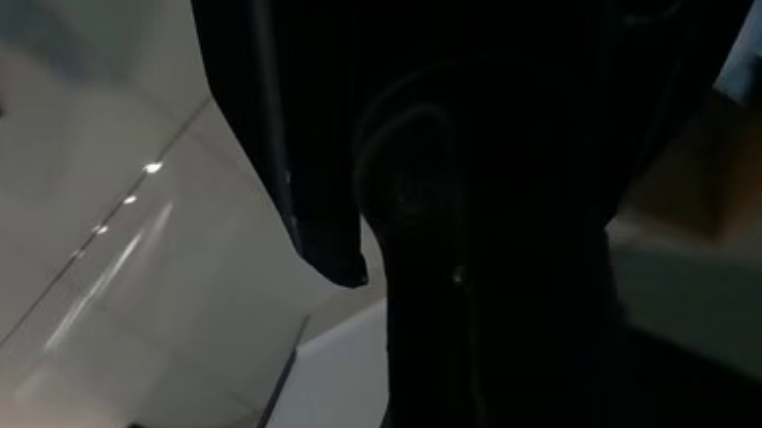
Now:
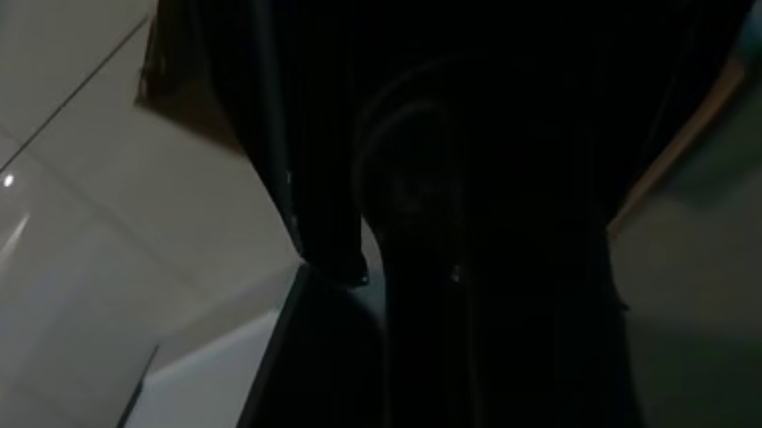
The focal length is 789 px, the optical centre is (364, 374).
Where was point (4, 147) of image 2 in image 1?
[165, 131]
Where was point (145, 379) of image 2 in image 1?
[298, 348]
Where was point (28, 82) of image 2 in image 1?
[189, 65]
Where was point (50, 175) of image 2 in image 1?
[207, 152]
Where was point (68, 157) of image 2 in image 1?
[225, 135]
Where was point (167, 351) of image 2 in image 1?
[318, 321]
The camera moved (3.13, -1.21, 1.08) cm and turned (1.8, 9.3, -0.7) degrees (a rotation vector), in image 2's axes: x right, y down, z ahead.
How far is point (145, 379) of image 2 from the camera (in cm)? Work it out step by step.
Same point in image 1: (298, 348)
Lens distortion: small
Without the rotation = (298, 348) rotated by (-1.8, -9.3, 0.7) degrees = (166, 371)
Parallax in x = 166 - 145 = 21 px
Pixels from centre = 166 - 364 = -198 px
Depth = (focal length * move right - pixels from centre * move ahead) / parallax = (789 * 3.13 - (-198) * 1.08) / 21 = (2469.57 - (-213.84)) / 21 = 2683.41 / 21 = 127.8 cm
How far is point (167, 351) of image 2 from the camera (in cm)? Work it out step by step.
Same point in image 1: (318, 321)
Lens distortion: small
Without the rotation = (318, 321) rotated by (-1.8, -9.3, 0.7) degrees = (188, 344)
Parallax in x = 188 - 167 = 21 px
Pixels from centre = 188 - 364 = -176 px
Depth = (focal length * move right - pixels from centre * move ahead) / parallax = (789 * 3.13 - (-176) * 1.08) / 21 = (2469.57 - (-190.08)) / 21 = 2659.65 / 21 = 126.7 cm
